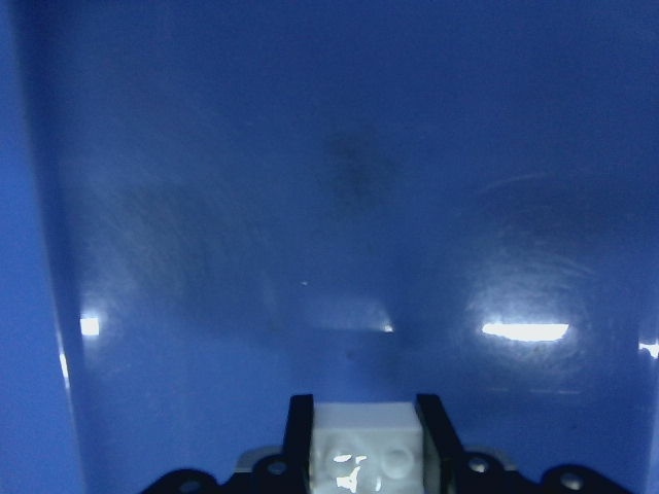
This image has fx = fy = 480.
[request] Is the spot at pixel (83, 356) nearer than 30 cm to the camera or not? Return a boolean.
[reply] true
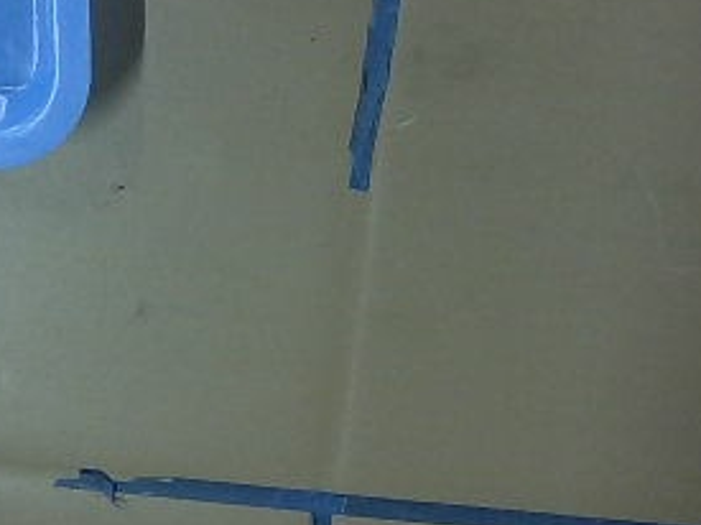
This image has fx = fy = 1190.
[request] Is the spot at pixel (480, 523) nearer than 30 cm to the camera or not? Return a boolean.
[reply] false
